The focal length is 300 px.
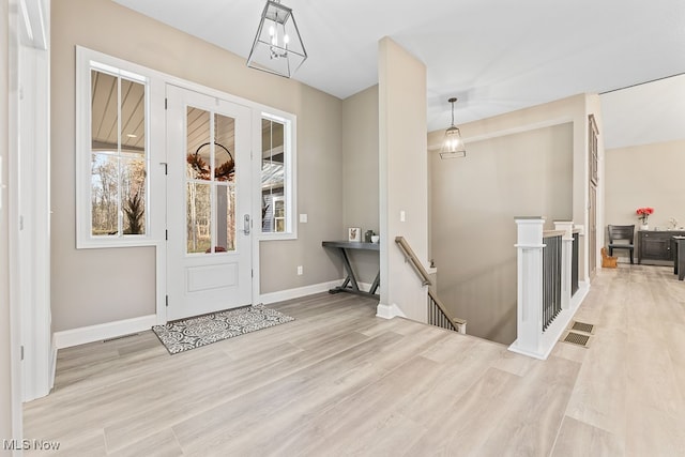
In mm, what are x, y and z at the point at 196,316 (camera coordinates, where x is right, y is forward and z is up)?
(-1529, 3127, -919)

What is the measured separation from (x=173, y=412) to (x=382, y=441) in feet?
3.64

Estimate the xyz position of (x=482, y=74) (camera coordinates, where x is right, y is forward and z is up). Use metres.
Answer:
(1.83, 3.92, 2.02)

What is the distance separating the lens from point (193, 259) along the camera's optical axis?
123 inches

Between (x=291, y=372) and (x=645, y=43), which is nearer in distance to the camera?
(x=291, y=372)

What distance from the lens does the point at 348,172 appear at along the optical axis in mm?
4473

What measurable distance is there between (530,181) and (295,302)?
4.45 metres

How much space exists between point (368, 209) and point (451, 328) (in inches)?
77.3

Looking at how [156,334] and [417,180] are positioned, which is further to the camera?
[417,180]

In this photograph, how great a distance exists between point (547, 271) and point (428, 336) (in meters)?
1.21

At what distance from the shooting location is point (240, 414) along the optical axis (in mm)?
1579

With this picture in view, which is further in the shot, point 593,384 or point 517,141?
point 517,141

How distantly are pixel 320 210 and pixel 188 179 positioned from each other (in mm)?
1761

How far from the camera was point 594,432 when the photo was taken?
56.0 inches

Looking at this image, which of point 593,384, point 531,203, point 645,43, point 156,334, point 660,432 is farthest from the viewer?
point 531,203

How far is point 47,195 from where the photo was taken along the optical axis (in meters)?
1.80

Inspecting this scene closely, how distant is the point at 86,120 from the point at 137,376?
6.92 ft

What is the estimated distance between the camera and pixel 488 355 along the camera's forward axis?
2209 millimetres

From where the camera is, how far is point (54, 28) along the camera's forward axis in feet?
7.80

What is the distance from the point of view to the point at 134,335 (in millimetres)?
2656

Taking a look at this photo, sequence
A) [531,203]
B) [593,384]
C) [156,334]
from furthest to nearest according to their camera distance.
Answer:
[531,203] > [156,334] > [593,384]

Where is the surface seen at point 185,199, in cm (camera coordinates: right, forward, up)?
(-161, 307, 30)

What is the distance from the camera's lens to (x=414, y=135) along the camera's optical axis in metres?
3.50
